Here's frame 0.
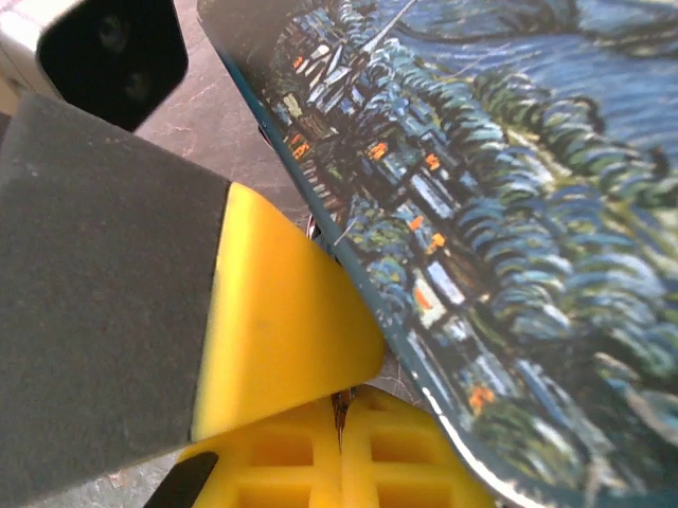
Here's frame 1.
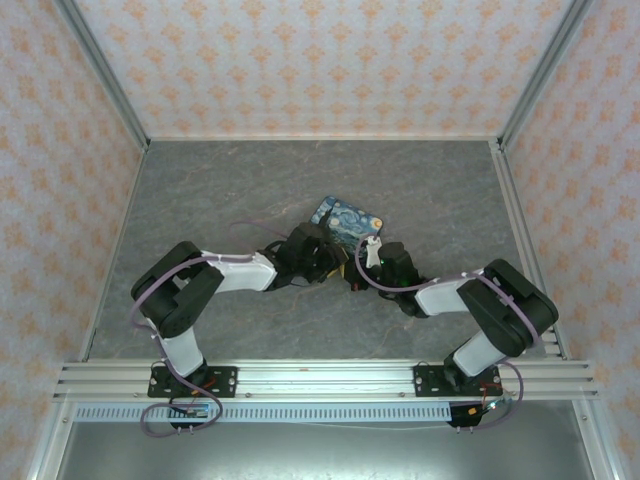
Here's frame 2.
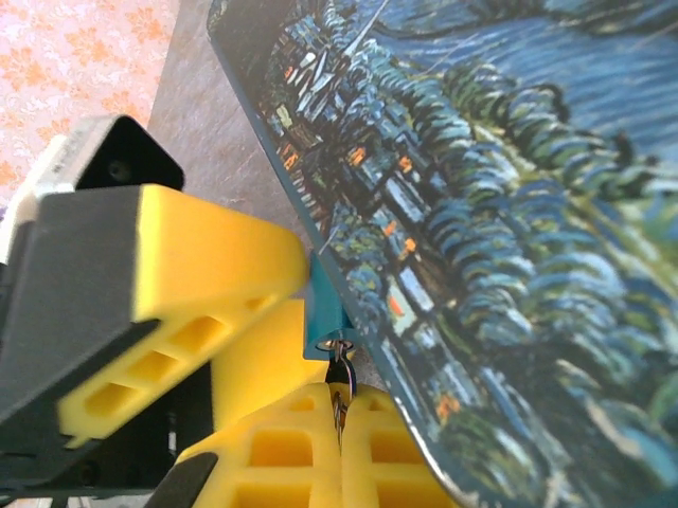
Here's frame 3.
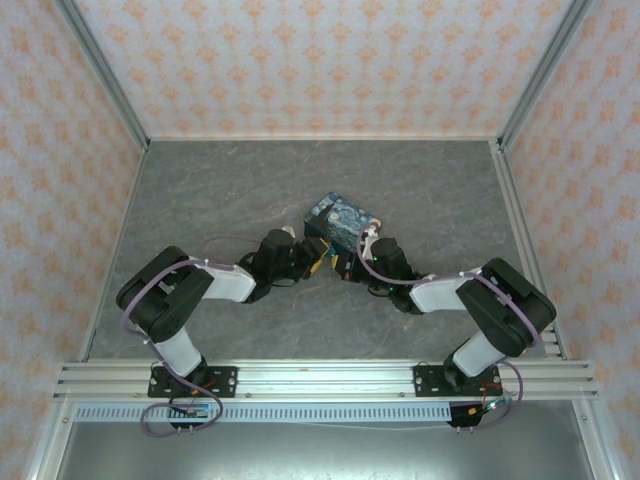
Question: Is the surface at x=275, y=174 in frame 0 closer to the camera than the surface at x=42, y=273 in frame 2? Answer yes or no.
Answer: No.

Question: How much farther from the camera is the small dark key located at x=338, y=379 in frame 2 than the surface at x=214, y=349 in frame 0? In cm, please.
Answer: 3.8 cm.

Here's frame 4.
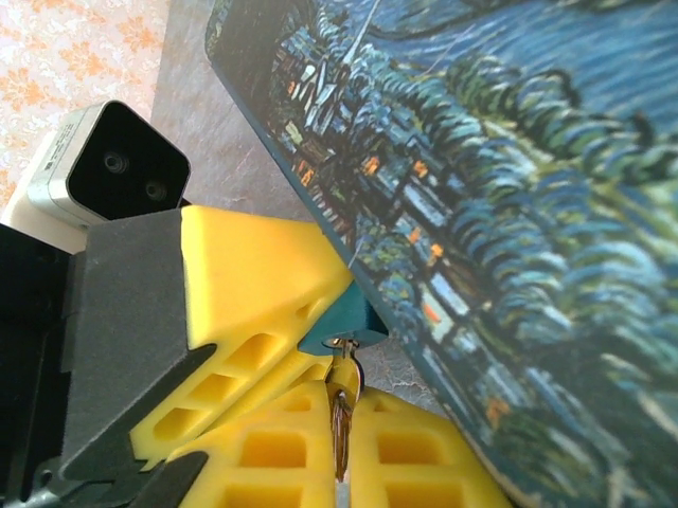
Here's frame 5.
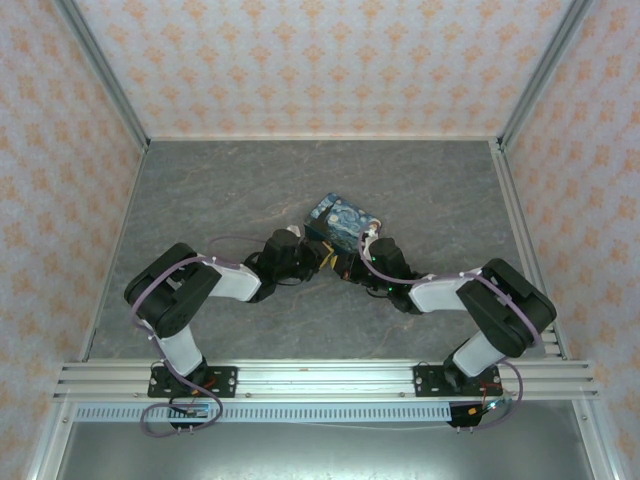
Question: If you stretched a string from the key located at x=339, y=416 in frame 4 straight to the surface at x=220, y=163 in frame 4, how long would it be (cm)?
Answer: 30.0 cm.

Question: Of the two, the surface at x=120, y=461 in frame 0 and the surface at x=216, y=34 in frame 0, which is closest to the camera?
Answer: The surface at x=120, y=461 in frame 0.

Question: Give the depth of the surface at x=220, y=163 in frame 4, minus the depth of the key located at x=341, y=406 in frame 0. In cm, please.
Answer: 26.5 cm.

